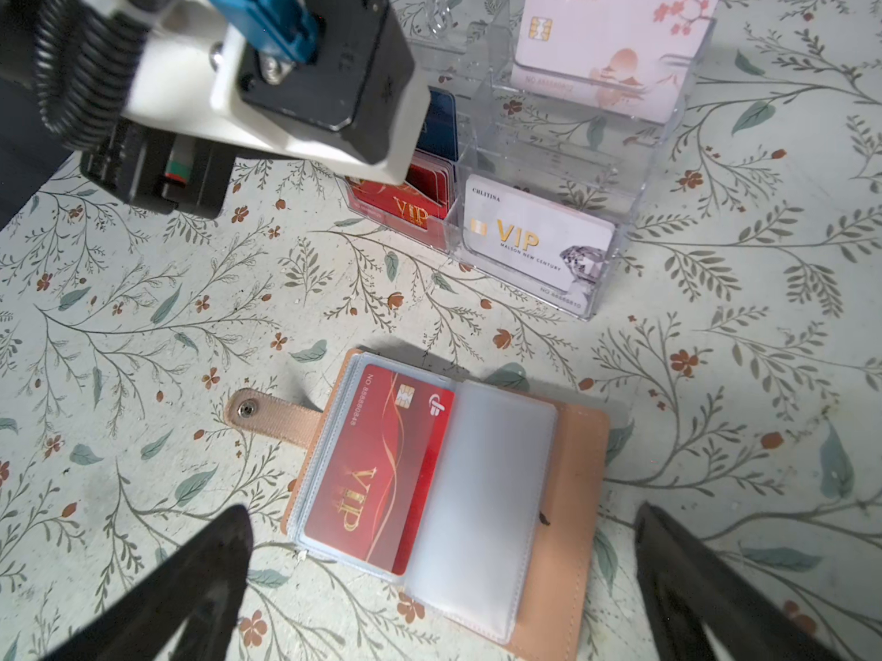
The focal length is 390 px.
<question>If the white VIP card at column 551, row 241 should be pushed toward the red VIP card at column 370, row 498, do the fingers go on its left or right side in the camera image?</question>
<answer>right</answer>
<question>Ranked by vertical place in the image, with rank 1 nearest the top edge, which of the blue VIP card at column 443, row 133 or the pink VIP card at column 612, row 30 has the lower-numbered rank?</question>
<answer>the pink VIP card</answer>
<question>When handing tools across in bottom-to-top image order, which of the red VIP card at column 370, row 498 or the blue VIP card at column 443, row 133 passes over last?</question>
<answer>the blue VIP card</answer>
